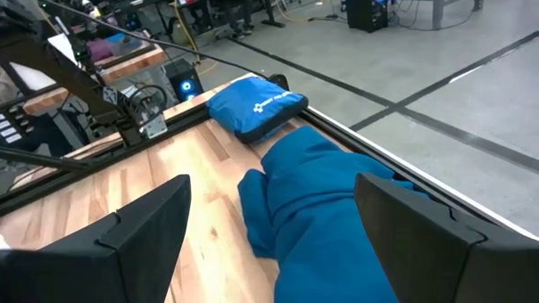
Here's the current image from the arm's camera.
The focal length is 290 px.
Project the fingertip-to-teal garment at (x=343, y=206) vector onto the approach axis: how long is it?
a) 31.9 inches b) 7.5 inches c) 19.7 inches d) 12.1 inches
b
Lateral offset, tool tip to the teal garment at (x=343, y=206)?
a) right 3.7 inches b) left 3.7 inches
a
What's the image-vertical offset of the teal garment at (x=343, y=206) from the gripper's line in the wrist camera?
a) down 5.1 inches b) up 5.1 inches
a
